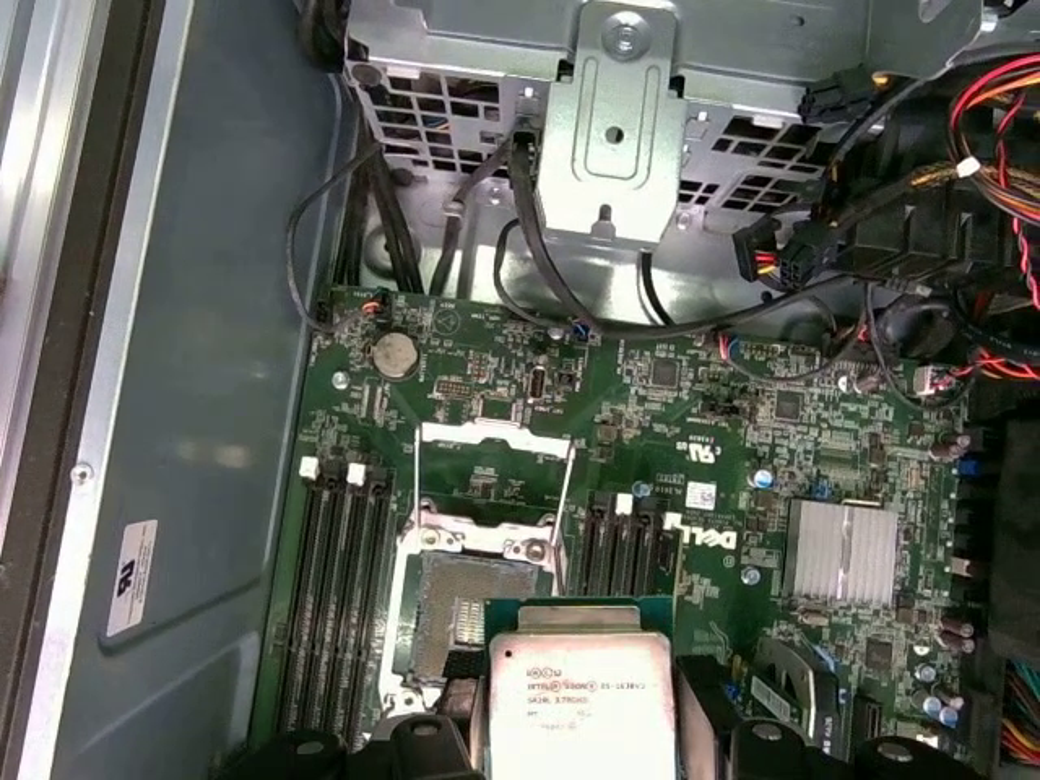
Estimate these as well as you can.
Operator: how far away is the metal drive cage near (626, 122) from the cpu cover near (494, 434)
Robot: 14.1 cm
Operator: Teleop here, how wide is the finned silver heatsink near (845, 551) so I can set the jaws?
Robot: 4.6 cm
Operator: Which one is deeper in the image, the finned silver heatsink near (845, 551) or the metal drive cage near (626, 122)?
Robot: the finned silver heatsink
